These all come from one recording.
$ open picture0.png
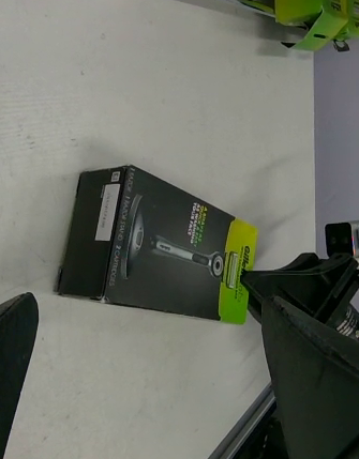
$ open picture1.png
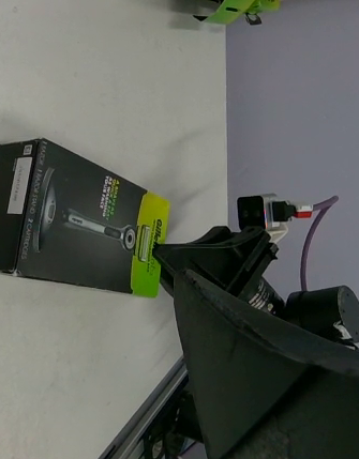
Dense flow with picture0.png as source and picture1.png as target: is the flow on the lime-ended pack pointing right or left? Left
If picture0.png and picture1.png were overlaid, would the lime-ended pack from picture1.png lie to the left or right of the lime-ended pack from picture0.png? Left
